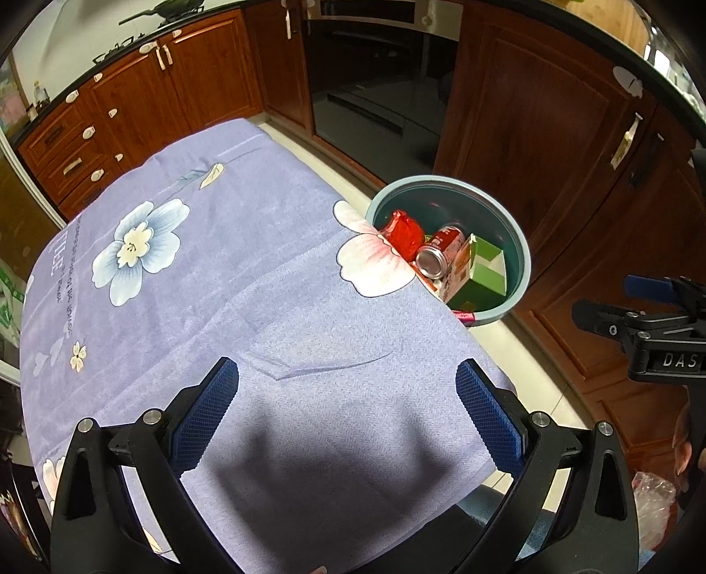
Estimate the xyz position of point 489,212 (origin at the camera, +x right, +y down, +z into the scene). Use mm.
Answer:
(223, -115, 365)

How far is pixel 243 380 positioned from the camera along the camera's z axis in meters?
0.189

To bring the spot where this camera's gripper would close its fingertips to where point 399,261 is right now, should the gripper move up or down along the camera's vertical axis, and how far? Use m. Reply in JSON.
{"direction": "up", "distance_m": 0.058}

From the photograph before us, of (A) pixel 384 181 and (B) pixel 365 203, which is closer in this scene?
(A) pixel 384 181

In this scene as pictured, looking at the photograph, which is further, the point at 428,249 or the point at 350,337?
the point at 428,249

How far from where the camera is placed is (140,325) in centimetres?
21.3

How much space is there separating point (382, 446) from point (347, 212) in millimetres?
214

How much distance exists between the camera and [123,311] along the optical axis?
0.222 meters

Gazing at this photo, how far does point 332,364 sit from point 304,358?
2.1 centimetres

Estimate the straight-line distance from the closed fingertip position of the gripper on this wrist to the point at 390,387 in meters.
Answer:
0.074

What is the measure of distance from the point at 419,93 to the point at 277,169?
16.86 inches

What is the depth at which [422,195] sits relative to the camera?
0.392 m

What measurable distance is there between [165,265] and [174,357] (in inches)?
4.27

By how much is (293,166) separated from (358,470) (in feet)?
1.065

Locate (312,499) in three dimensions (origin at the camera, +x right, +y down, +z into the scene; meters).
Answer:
(-0.023, 0.148, 0.146)

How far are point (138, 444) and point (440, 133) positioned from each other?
677mm

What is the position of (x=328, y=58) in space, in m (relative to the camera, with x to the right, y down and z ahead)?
(-0.050, -0.706, 0.617)

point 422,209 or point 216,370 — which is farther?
point 422,209

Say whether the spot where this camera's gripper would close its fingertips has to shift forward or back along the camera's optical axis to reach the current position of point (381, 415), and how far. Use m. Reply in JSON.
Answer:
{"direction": "forward", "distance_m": 0.045}

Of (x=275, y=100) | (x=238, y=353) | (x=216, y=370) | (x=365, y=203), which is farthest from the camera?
(x=275, y=100)

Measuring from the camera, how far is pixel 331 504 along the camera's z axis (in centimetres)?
14.4

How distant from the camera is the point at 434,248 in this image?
1.249 ft

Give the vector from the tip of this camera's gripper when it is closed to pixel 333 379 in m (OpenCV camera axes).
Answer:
(-0.008, 0.032, 0.059)

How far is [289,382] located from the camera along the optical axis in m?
0.189

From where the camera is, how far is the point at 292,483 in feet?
0.499

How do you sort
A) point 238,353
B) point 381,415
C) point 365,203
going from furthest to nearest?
point 365,203
point 238,353
point 381,415

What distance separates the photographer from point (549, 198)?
0.386 meters
